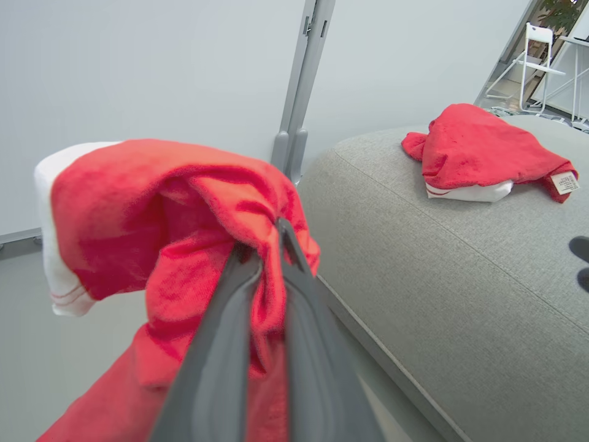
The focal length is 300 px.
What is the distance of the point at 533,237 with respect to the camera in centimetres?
40.1

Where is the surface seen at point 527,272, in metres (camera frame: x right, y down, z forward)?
(0.266, 0.059, 0.371)

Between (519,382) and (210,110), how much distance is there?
0.648 metres

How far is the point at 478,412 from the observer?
1.310 ft

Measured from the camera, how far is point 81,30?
0.397 meters

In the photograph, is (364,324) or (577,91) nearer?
(364,324)

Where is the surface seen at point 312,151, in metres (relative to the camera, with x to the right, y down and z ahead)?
(0.053, -0.207, 0.906)

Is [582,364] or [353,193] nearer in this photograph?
[582,364]

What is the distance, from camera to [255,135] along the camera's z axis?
730 mm

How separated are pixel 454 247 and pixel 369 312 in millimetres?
171

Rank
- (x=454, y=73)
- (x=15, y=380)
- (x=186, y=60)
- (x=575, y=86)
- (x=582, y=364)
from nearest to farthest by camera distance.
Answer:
1. (x=582, y=364)
2. (x=15, y=380)
3. (x=186, y=60)
4. (x=454, y=73)
5. (x=575, y=86)

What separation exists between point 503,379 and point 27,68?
75.2cm

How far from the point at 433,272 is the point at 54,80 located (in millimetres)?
620

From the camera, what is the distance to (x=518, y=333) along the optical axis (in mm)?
358

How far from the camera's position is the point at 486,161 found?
410 mm

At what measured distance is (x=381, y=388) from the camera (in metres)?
0.560

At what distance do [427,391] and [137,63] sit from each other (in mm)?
687

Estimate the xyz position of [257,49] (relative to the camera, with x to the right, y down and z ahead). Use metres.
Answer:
(-0.075, -0.352, 0.599)

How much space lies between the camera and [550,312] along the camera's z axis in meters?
0.349

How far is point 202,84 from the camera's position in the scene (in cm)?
56.9

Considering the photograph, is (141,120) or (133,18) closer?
(133,18)

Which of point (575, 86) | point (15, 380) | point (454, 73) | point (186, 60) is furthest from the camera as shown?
point (575, 86)

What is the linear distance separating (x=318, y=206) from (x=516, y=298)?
29.2 centimetres
